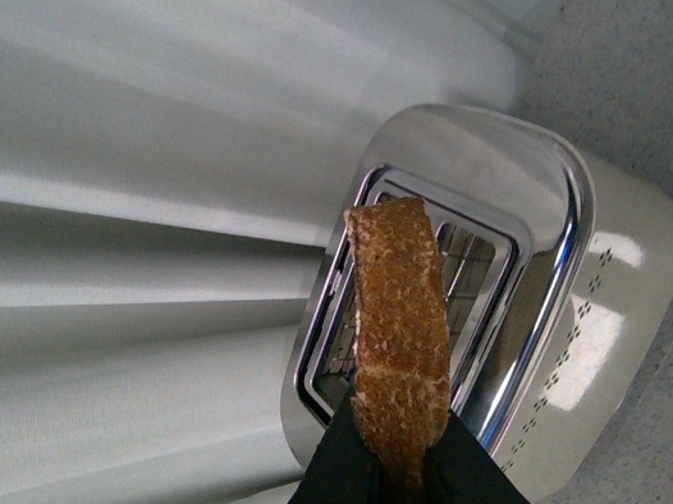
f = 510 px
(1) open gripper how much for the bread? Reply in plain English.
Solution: The bread is roughly 1.4 cm across.
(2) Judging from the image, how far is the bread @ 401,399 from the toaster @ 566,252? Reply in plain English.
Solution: The toaster @ 566,252 lies at a distance from the bread @ 401,399 of about 17.5 cm.
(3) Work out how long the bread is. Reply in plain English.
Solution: The estimated length of the bread is 4.6 cm.
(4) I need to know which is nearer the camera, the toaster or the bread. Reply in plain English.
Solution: In this photo, of the toaster and the bread, the one closer to the camera is the bread.
